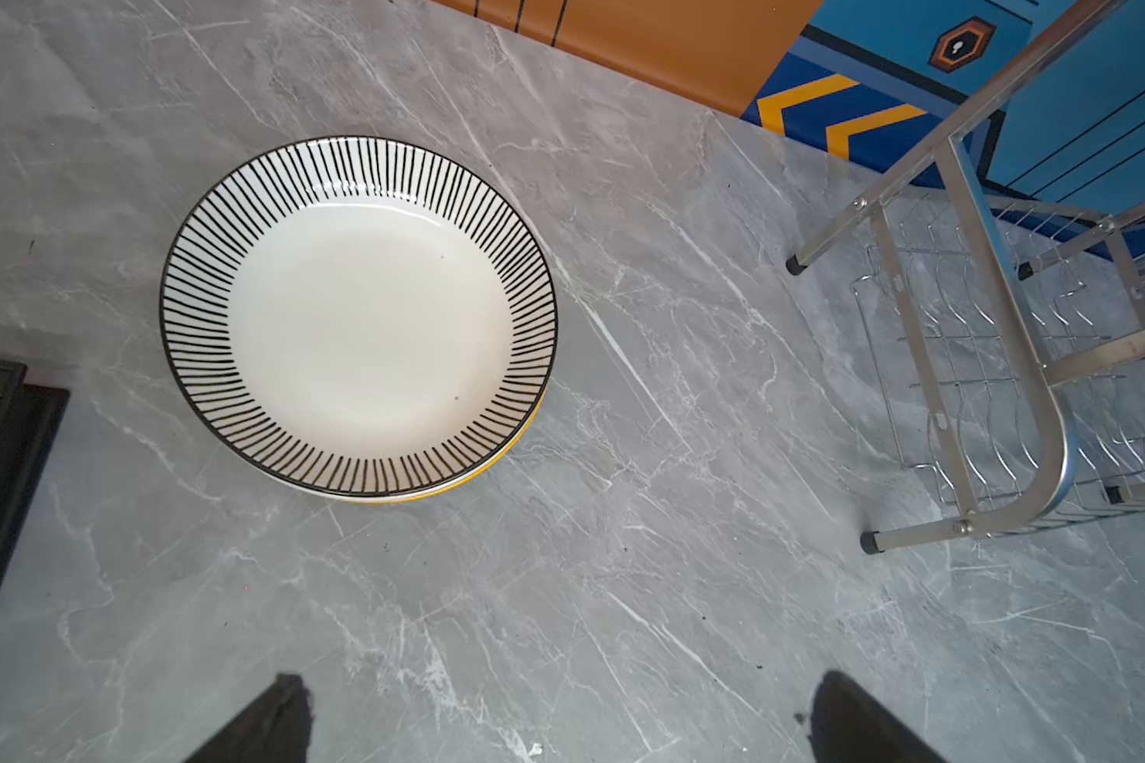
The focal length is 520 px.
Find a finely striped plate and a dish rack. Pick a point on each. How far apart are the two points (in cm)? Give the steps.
Finely striped plate: at (359, 302), depth: about 33.1 cm
Dish rack: at (1049, 443), depth: about 28.4 cm
Difference across the image: about 40.5 cm
Depth difference = 33.1 - 28.4 = 4.7 cm
Distance = sqrt(difference across the image^2 + depth difference^2) = sqrt(40.5^2 + 4.7^2) = 40.8 cm
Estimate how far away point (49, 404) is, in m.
0.269
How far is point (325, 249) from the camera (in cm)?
32.3
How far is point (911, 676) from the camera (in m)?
0.381
